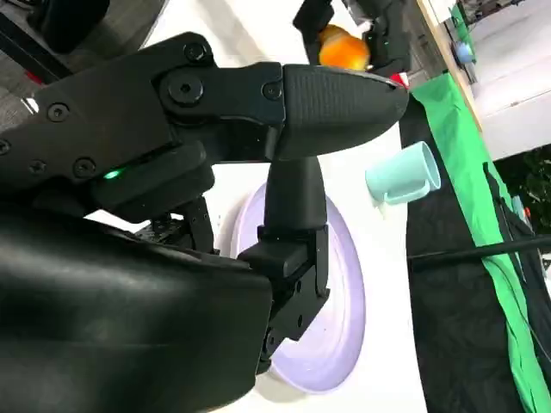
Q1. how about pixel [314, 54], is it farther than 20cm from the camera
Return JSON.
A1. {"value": true}

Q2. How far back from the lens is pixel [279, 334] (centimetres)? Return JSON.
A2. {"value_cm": 9.1}

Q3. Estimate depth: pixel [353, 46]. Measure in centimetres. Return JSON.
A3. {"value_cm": 29.6}

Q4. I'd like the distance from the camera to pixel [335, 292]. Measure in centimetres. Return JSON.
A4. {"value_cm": 34.9}

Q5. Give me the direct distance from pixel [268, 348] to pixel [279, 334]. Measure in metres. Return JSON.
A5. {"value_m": 0.005}

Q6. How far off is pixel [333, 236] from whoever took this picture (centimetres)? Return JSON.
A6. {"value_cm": 38.0}

